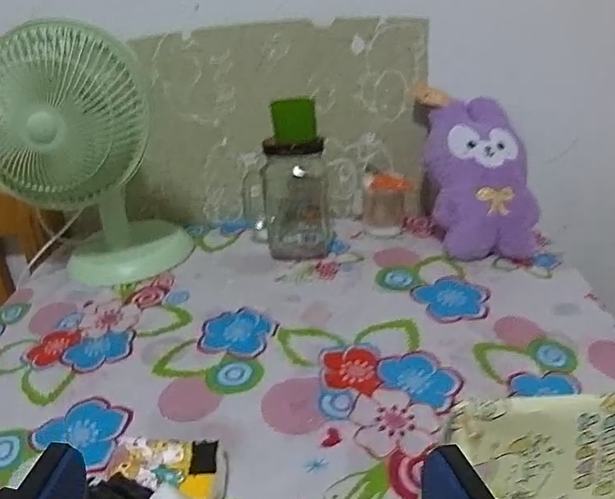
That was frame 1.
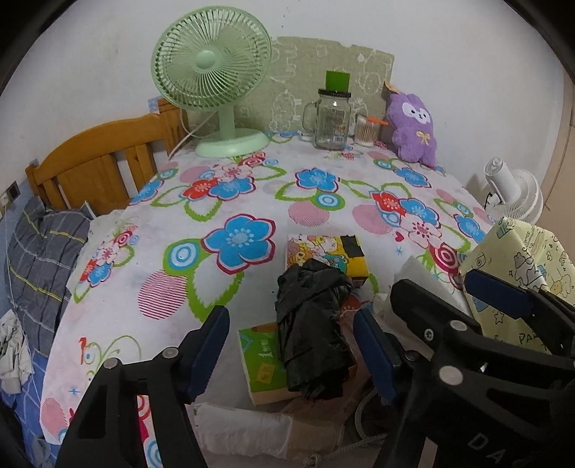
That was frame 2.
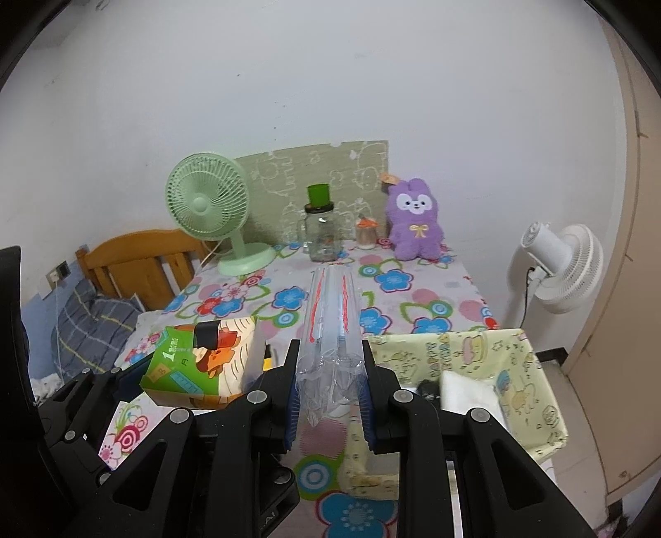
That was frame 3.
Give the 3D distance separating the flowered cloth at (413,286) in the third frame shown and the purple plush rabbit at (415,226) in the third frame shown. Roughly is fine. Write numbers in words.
one hundred sixty-one millimetres
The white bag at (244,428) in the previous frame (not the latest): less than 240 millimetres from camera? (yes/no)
yes
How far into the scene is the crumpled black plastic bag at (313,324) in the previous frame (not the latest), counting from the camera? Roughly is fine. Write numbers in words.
one hundred seventeen millimetres
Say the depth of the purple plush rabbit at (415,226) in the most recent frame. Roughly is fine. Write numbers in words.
five hundred seventy-two millimetres
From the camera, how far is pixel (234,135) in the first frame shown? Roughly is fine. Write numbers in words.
six hundred ninety-two millimetres
